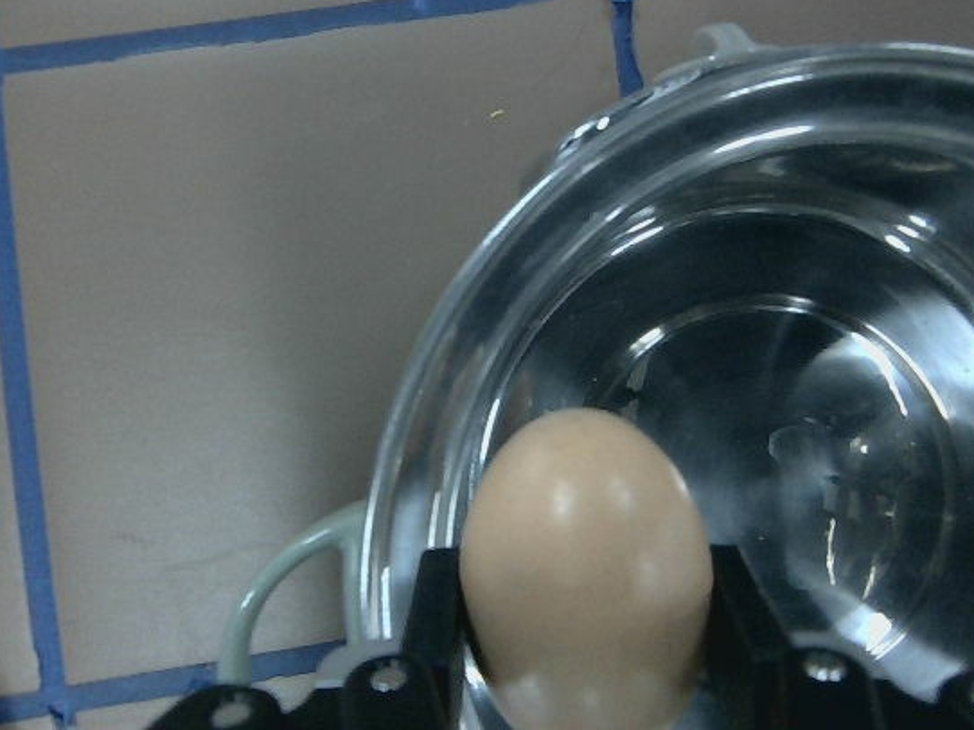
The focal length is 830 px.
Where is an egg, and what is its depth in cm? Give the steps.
Position in the image: (584, 554)
Opposite edges: (460, 569), (710, 569)
Size in pixels = 710 - 460 = 250 px
Physical size ≈ 4.3 cm
Distance from the camera = focal length · physical size / size in pixels = 830 · 4.3 / 250 = 14.3 cm
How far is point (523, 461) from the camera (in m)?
0.149
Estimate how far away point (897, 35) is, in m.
0.331
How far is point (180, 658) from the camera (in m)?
0.308
